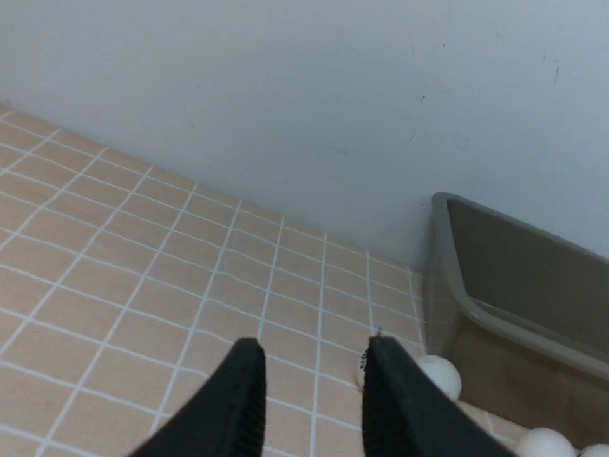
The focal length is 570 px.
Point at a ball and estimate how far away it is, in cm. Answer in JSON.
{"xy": [438, 367], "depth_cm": 41.4}
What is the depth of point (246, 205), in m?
0.589
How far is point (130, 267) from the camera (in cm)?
43.4
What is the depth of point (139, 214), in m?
0.501
